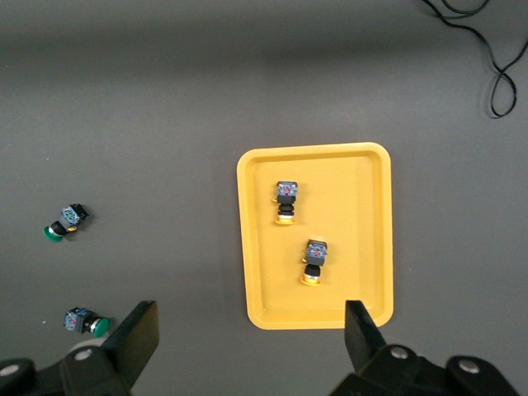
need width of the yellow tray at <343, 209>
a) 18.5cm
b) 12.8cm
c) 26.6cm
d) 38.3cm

c) 26.6cm

